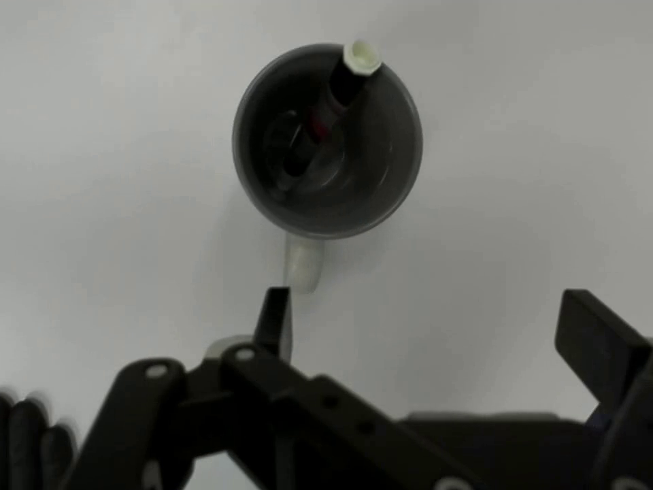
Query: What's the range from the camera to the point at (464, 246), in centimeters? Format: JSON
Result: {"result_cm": 37.9}
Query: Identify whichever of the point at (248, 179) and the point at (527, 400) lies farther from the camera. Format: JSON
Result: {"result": "point at (527, 400)"}
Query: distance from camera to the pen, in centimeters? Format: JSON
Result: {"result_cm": 22.7}
